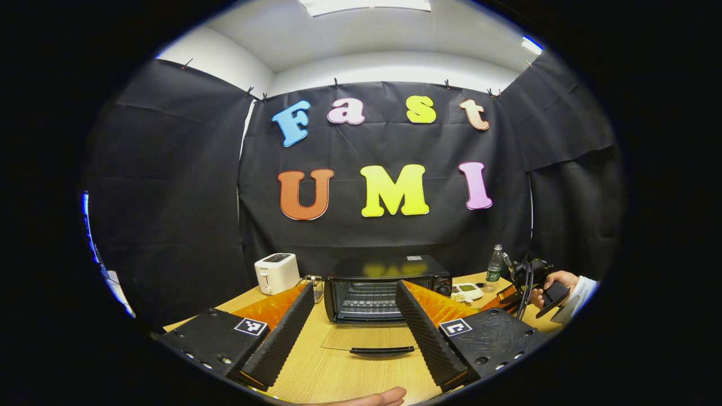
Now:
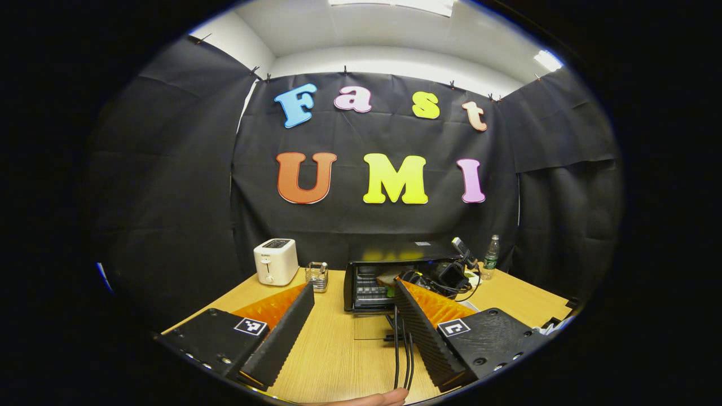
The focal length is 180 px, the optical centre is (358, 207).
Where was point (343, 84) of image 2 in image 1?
[335, 97]
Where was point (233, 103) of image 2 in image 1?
[234, 125]
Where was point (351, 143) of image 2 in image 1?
[347, 157]
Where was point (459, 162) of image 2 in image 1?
[461, 167]
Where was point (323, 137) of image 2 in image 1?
[320, 153]
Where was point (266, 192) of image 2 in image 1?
[270, 210]
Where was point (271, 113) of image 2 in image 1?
[271, 133]
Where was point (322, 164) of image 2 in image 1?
[320, 181]
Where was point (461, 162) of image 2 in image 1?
[463, 166]
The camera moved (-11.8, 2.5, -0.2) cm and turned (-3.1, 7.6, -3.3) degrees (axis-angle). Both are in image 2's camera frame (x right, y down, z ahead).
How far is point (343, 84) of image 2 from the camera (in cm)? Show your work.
Match in image 1: (335, 97)
Lens distortion: too large to triangulate
Depth by eye ≈ 82.9 cm
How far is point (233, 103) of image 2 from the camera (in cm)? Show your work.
Match in image 1: (234, 125)
Lens distortion: too large to triangulate
Depth by eye ≈ 64.3 cm
